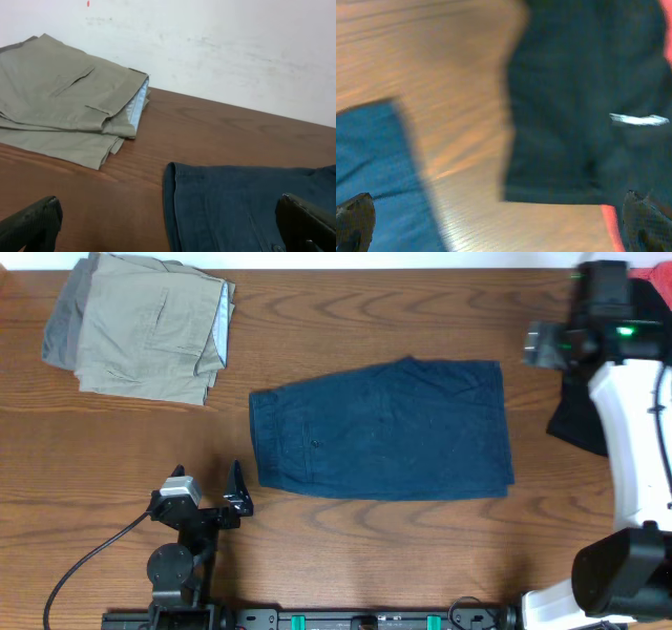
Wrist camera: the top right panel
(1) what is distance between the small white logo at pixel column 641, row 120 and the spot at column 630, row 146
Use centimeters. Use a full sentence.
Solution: As the crow flies, the small white logo at pixel column 641, row 120 to the spot at column 630, row 146 is 3.6cm.
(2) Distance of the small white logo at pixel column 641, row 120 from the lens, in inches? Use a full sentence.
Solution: The range from the camera to the small white logo at pixel column 641, row 120 is 13.2in.
